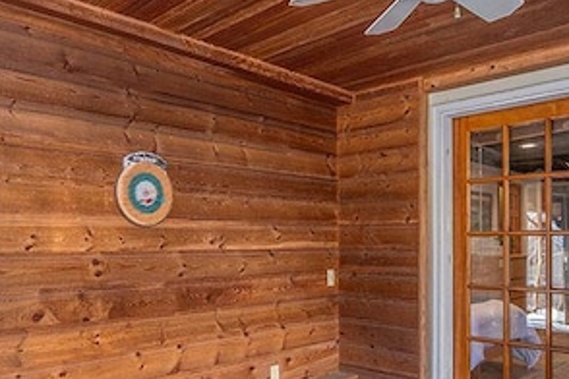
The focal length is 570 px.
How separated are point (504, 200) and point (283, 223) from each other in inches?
58.7

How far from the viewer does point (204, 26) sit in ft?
9.84

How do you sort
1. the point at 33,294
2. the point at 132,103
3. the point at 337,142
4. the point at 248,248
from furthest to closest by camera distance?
the point at 337,142
the point at 248,248
the point at 132,103
the point at 33,294

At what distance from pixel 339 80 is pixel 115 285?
6.95 ft

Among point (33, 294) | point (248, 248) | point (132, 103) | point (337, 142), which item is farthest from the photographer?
point (337, 142)

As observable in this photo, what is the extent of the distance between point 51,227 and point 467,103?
2.79 meters

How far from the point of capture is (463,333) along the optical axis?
404 centimetres

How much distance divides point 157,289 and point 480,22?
223cm

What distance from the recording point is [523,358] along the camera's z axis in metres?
3.77

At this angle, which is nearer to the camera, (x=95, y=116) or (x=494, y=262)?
(x=95, y=116)

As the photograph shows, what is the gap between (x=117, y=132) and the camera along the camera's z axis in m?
2.97

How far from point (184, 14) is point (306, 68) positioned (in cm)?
113

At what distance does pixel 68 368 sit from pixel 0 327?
0.41 m

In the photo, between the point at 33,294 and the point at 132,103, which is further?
the point at 132,103

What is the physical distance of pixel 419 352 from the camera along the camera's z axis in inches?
155

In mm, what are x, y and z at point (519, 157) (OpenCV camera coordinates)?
(1529, -204, 3830)

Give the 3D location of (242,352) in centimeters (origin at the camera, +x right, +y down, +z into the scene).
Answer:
(-27, 105, 358)

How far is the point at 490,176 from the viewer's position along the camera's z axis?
13.0ft

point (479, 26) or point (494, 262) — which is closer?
point (479, 26)

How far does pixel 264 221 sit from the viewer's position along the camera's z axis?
3.79m

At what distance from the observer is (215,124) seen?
3.50 meters

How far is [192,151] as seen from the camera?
3.35 m

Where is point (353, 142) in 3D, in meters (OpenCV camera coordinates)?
(0.51, -0.36, 4.39)
